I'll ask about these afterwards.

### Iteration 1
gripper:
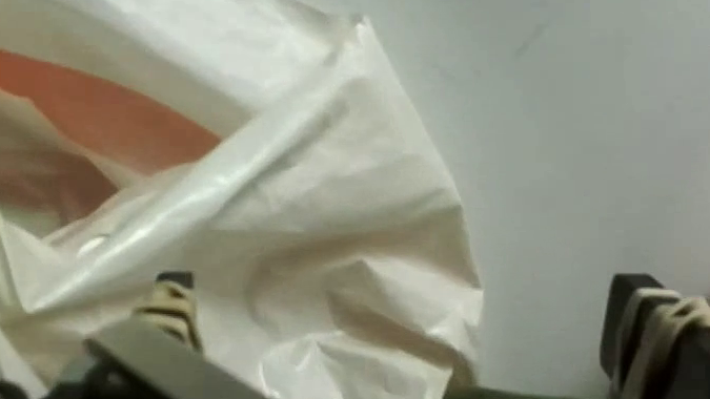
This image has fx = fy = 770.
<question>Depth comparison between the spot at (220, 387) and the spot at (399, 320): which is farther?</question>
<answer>The spot at (399, 320)</answer>
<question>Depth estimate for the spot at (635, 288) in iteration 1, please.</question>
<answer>Around 16.1 cm</answer>

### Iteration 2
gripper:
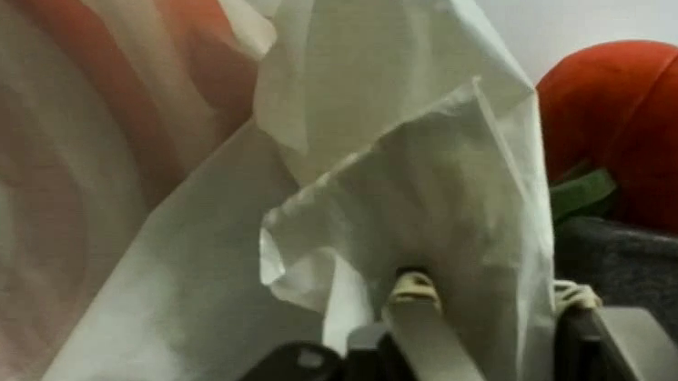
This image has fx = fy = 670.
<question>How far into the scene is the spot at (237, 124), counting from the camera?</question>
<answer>Around 22.9 cm</answer>
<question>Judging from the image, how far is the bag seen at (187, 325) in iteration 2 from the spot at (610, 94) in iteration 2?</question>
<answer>Around 16.6 cm</answer>
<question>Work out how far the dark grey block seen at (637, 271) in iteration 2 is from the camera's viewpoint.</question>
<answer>Around 20.0 cm</answer>

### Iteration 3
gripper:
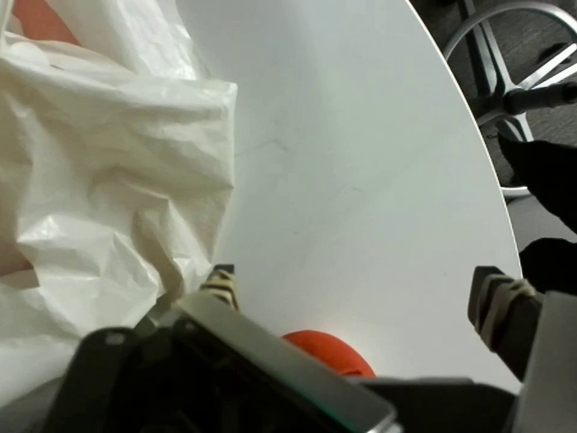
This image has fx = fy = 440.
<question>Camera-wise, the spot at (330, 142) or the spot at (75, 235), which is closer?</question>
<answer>The spot at (75, 235)</answer>
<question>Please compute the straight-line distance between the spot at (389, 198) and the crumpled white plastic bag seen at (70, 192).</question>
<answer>Around 18.2 cm</answer>
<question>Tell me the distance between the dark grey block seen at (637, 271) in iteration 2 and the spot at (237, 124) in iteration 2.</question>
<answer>Around 13.7 cm</answer>
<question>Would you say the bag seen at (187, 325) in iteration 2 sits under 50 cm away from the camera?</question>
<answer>Yes</answer>
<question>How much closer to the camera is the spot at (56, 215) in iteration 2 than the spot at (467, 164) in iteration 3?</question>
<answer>7.7 cm</answer>
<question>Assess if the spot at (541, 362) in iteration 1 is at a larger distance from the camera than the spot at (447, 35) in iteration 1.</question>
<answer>Yes</answer>
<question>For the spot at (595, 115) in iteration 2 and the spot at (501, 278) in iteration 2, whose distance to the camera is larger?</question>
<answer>The spot at (595, 115) in iteration 2</answer>
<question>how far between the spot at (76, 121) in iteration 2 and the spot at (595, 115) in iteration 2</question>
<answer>Around 17.4 cm</answer>
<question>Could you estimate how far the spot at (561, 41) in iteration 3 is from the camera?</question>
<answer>Around 123.4 cm</answer>
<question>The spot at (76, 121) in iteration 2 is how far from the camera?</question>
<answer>Around 20.7 cm</answer>
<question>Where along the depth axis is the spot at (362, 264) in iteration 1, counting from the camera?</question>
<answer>Around 23.3 cm</answer>
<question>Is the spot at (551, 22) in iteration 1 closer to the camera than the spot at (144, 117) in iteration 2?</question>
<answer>No</answer>
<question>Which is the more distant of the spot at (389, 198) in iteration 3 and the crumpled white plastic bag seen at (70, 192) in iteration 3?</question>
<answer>The spot at (389, 198) in iteration 3</answer>
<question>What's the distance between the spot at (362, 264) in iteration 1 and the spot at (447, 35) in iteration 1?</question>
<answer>Around 8.0 cm</answer>
